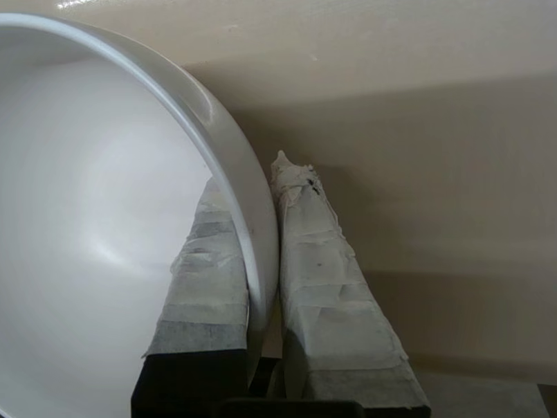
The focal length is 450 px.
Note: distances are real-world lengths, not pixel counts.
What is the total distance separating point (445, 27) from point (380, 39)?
1.8cm

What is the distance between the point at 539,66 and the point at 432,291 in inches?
3.05

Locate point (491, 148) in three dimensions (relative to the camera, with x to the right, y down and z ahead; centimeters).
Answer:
(6.4, -1.8, 14.3)

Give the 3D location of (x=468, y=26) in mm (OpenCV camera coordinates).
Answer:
(53, -52, 133)

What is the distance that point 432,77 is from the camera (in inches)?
5.50

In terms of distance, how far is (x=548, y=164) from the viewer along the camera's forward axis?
0.461 ft

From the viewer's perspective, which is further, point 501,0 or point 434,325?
point 434,325

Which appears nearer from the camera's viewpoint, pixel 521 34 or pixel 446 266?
pixel 521 34

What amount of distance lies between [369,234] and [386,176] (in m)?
0.022

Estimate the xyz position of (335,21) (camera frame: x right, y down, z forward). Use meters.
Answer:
(0.017, -0.058, 0.140)

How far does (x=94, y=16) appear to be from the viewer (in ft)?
0.511

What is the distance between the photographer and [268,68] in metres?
0.149

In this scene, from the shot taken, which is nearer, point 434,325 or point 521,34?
point 521,34

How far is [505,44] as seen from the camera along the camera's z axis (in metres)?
0.133

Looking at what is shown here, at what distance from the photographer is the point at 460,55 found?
0.446 feet

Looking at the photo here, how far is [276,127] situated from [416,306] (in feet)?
0.265

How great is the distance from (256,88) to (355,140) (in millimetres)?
38

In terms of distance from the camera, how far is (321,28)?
14.1cm

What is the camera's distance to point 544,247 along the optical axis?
0.149 metres

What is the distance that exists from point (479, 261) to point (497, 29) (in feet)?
0.236

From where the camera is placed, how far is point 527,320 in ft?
0.519
